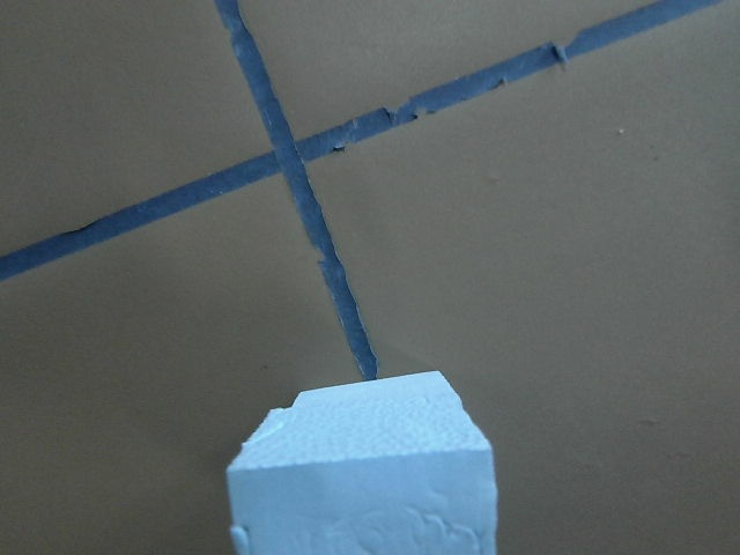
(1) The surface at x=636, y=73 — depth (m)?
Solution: 0.237 m
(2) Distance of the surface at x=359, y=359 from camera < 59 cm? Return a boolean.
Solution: true
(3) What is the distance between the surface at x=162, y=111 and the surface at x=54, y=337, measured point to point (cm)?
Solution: 11.0 cm
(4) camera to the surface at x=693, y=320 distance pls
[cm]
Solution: 23.7 cm
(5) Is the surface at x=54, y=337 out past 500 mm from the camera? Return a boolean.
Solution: false
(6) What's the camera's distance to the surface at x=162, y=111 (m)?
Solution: 0.236 m
